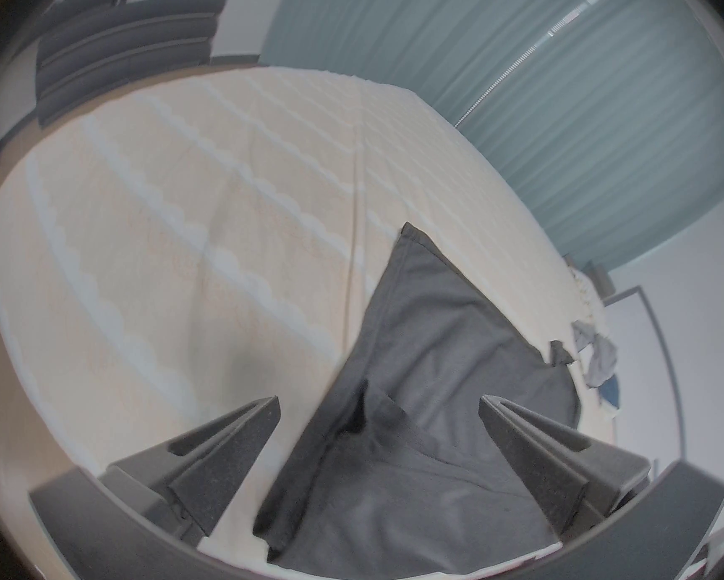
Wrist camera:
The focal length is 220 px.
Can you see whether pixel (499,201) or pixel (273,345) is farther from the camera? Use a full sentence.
For pixel (499,201) versus pixel (273,345), the deeper object is pixel (499,201).
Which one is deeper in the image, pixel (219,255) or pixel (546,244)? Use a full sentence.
From the camera's viewpoint, the farther of pixel (546,244) and pixel (219,255) is pixel (546,244).
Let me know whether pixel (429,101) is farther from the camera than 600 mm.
Yes.
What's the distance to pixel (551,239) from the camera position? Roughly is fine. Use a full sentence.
From the lens, pixel (551,239) is about 1312 mm away.
